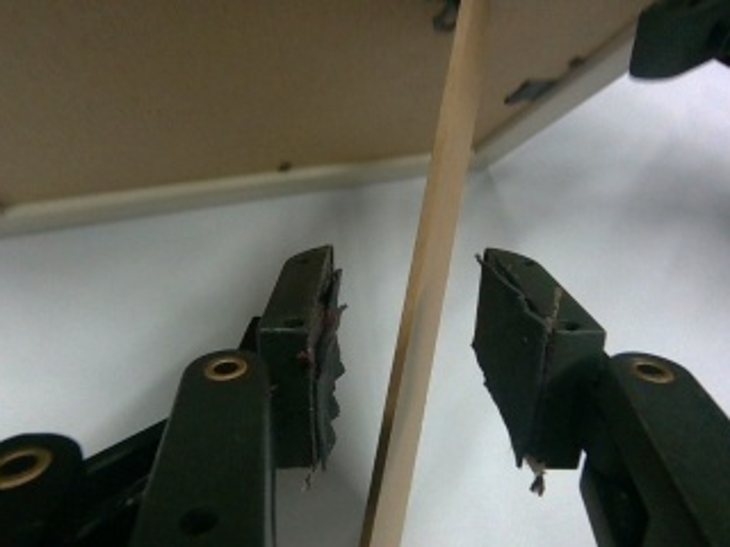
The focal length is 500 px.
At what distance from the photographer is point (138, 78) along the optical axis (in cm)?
13.0

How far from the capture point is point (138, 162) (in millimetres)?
176

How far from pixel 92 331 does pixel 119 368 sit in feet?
0.06

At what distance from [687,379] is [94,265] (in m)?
0.20

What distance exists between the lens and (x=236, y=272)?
209 millimetres

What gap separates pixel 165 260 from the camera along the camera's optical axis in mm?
205

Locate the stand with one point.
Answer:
(427, 297)

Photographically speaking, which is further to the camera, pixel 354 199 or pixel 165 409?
pixel 354 199

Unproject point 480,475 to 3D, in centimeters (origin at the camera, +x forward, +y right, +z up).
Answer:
(18.2, 4.2, -7.4)

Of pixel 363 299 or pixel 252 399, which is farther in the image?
pixel 363 299

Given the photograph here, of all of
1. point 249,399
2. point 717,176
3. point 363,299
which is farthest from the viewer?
point 717,176

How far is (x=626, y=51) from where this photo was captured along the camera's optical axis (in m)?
0.17

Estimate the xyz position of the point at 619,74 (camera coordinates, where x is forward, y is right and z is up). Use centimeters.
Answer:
(18.9, 9.7, 7.6)

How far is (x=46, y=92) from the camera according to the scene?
0.12 meters

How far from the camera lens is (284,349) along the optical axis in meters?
0.08

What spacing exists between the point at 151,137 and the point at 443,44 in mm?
98

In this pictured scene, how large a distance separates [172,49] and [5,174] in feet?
0.26

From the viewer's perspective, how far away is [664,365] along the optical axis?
7.1cm
